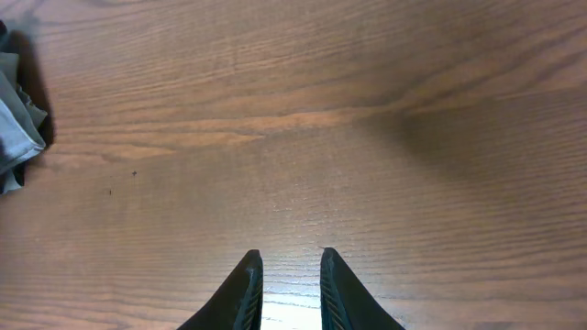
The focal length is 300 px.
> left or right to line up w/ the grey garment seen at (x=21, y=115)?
left
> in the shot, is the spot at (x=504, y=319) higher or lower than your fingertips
lower
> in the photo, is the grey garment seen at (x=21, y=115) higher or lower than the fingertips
higher
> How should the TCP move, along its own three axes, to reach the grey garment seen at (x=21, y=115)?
left 33.8 centimeters, down 2.6 centimeters, forward 28.5 centimeters
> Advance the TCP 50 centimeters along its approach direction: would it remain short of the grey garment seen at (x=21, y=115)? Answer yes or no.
no
